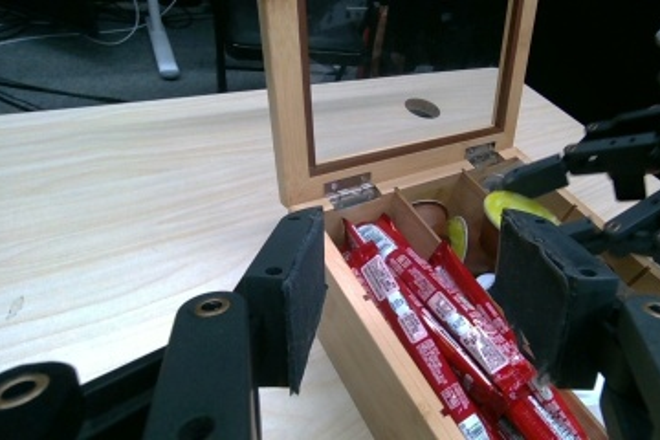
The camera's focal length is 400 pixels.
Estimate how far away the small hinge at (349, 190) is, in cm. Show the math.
Physical size ~ 3.5 cm
Edges: (328, 197), (373, 184)
Apparent size = sqrt((373 - 328)**2 + (197 - 184)**2) = 47 px
Depth = focal length * physical size / apparent size = 400 * 3.5 / 47 = 29.8 cm
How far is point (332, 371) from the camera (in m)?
0.26
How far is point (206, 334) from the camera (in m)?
0.06
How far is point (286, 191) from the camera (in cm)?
25.3
